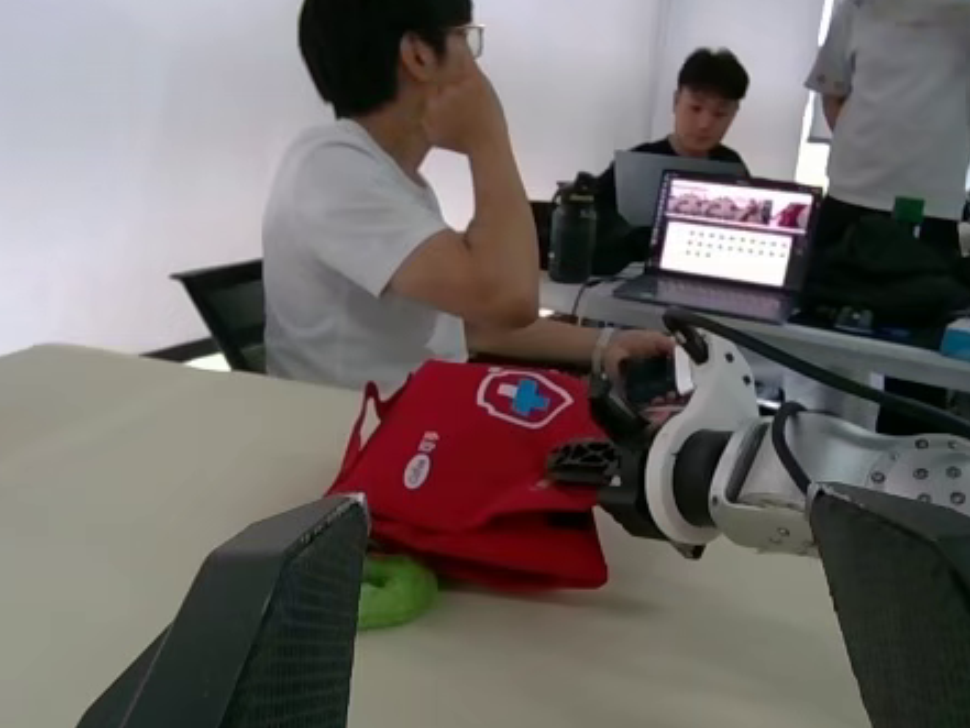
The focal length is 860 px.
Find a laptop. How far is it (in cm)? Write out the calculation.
Position in the image: (731, 240)
Endpoints: (653, 231), (803, 256)
Apparent size = sqrt((803 - 653)^2 + (256 - 231)^2) = 152 px
Physical size: about 25.8 cm
Distance = focal length * physical size / apparent size = 860 * 25.8 / 152 = 146.0 cm
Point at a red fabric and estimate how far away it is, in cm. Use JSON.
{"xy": [452, 467], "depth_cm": 48.6}
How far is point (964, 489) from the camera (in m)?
0.334
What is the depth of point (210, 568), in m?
0.077
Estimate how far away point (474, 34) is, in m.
0.991
